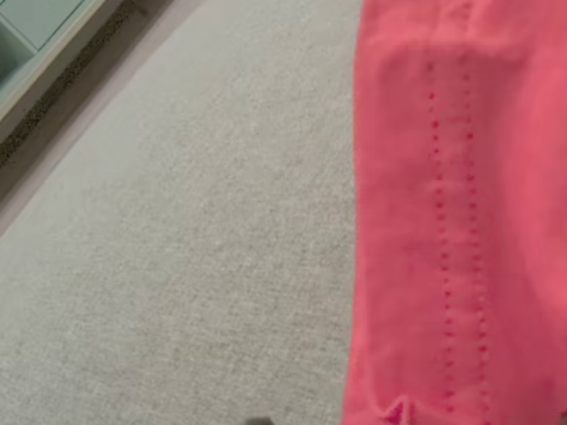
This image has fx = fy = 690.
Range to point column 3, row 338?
334 millimeters
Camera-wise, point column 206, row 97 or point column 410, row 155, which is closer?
point column 410, row 155
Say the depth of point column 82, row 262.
319 millimeters
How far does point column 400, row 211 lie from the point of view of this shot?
110 millimeters
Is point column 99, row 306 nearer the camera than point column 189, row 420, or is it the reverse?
point column 189, row 420
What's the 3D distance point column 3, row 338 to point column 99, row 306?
80 millimeters
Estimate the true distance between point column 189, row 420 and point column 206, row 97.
196 millimeters
